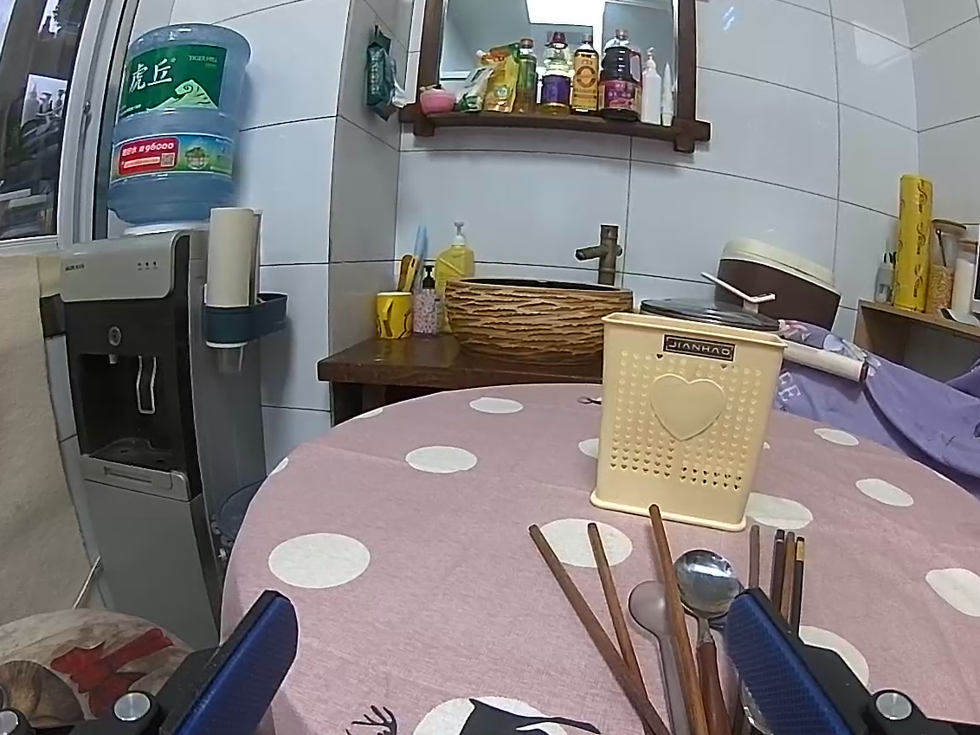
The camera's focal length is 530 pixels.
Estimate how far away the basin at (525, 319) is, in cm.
95.7
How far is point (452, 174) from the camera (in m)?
1.253
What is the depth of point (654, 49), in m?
1.097
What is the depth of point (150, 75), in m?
0.609
